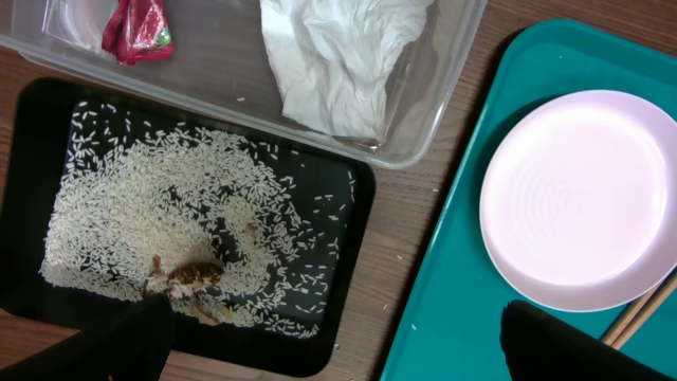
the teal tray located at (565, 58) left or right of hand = Right.
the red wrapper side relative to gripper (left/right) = Left.
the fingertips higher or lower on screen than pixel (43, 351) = Higher.
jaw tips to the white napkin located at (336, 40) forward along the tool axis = 208mm.
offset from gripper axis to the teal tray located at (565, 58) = 193mm to the right, 46mm up.
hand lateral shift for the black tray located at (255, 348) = 77mm to the left.
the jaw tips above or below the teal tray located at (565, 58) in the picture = Below.
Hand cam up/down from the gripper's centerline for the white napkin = Up.
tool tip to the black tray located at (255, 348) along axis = 149mm.
